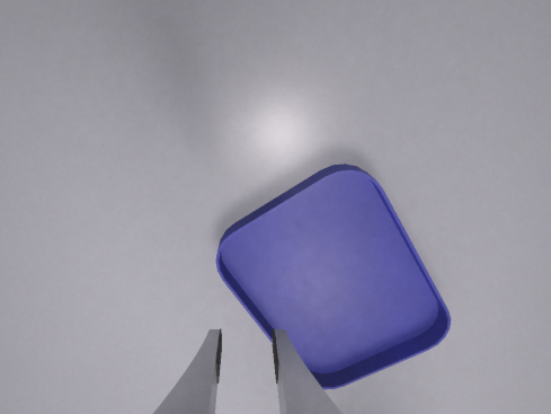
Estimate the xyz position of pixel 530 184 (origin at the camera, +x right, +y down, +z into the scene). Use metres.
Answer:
(0.172, -0.014, 0.256)

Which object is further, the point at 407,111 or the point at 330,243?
the point at 330,243

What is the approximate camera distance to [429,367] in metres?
0.307

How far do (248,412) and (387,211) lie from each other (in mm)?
229

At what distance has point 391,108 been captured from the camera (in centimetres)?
23.6

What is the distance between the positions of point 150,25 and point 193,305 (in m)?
0.202

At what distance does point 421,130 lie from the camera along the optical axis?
241 mm

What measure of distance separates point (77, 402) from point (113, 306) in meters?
0.125

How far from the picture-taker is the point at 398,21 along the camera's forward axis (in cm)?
22.1

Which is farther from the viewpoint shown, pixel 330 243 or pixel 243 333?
pixel 243 333

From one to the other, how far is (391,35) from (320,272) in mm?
163

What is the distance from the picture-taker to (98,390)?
0.307 meters

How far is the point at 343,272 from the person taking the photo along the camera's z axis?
27.0 cm

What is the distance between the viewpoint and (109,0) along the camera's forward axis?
0.209m

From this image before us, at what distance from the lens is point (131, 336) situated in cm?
28.8

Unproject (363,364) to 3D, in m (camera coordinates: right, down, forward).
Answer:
(0.074, 0.135, 0.294)
